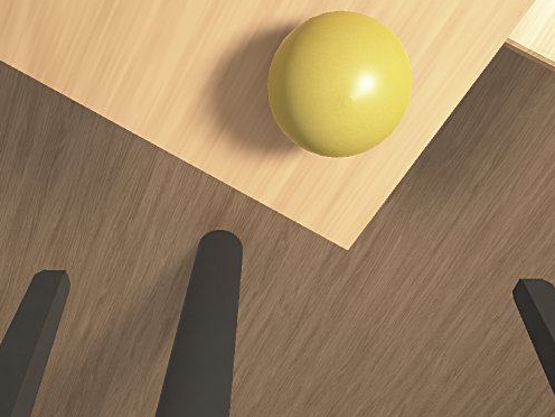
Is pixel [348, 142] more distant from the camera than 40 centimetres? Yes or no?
no
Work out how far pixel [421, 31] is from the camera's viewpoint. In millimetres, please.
267 millimetres from the camera.
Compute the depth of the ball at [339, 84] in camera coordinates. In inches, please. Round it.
That's 8 inches.
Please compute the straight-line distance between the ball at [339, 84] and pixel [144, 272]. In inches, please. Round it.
I'd say 35 inches.
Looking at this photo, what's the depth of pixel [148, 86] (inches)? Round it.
About 11 inches.
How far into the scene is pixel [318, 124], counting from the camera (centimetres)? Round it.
Roughly 22 centimetres.
